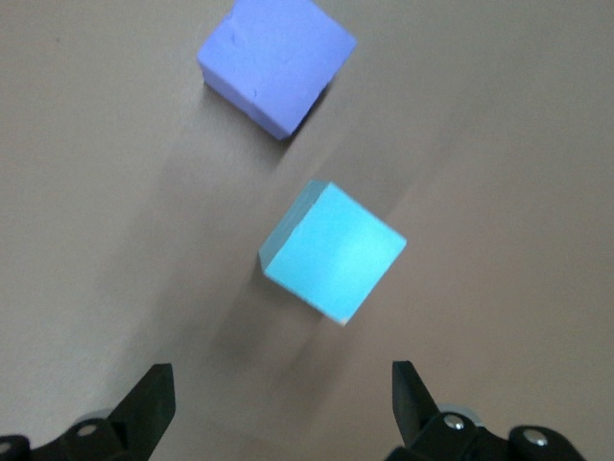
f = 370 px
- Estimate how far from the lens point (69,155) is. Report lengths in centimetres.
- 22.7 cm
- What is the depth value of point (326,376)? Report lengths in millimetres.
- 285 mm
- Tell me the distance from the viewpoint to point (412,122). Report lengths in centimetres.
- 26.2 cm
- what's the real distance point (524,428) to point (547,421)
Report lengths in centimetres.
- 30.3 cm
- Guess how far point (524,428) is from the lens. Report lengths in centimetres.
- 10.0 cm
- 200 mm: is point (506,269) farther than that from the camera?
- yes
